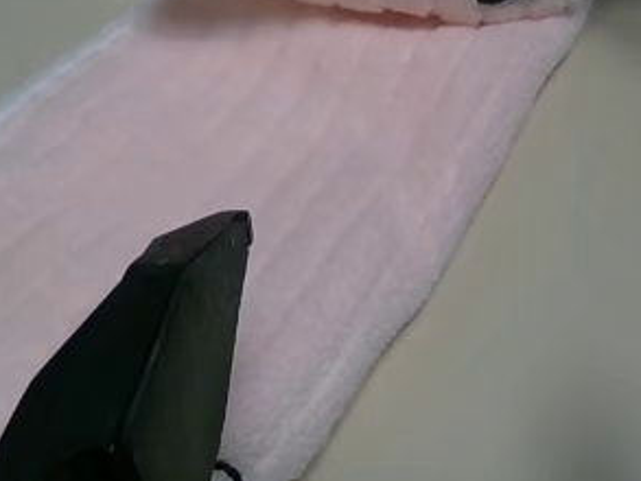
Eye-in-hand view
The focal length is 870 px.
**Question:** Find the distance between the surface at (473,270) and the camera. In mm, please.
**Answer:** 209mm

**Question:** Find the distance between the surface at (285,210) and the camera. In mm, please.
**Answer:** 216mm

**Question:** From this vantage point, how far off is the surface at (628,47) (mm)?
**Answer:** 259mm

